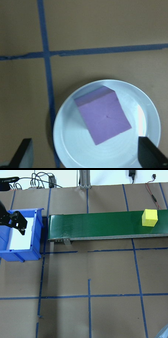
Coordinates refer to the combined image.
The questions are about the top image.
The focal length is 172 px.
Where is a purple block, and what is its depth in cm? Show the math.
Position in the image: (102, 114)
Edges: (92, 91), (113, 136)
Span in the image = sqrt((113 - 92)^2 + (136 - 91)^2) = 50 px
Physical span: about 7.9 cm
Distance = focal length * physical span / span in the image = 172 * 7.9 / 50 = 27.2 cm
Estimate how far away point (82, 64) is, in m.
0.30
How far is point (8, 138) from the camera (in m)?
0.30
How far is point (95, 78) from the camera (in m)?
0.30
